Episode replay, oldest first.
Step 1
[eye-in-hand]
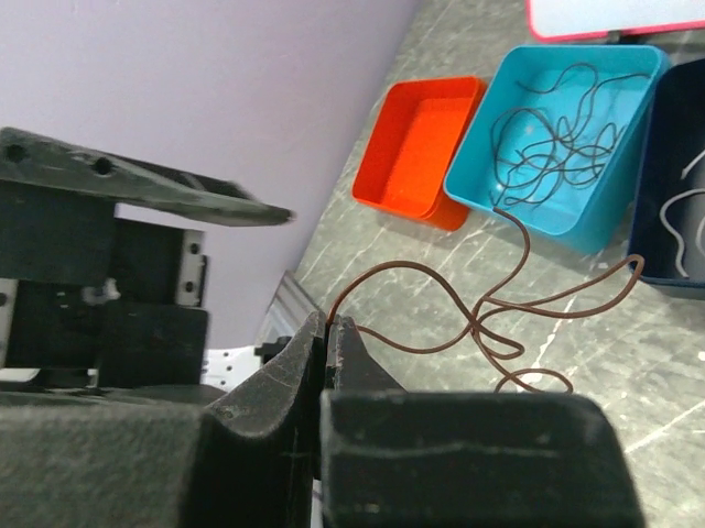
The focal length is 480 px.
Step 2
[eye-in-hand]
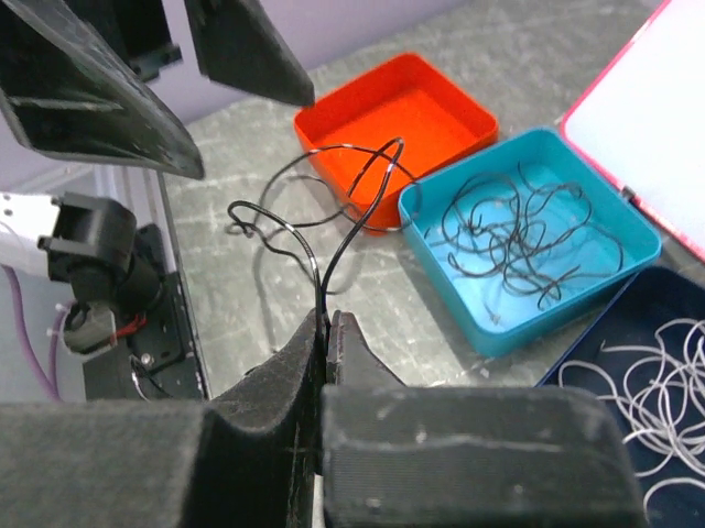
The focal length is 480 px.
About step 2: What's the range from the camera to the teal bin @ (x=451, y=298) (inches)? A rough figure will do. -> 18 inches.
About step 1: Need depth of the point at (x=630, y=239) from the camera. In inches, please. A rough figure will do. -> 15 inches.
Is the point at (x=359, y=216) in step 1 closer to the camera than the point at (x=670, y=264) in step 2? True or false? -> False.
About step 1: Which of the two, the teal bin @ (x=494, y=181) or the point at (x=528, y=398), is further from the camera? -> The teal bin @ (x=494, y=181).
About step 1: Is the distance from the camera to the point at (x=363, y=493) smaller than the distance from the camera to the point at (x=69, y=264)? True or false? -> True.
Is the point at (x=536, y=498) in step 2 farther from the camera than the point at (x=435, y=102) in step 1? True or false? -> False.
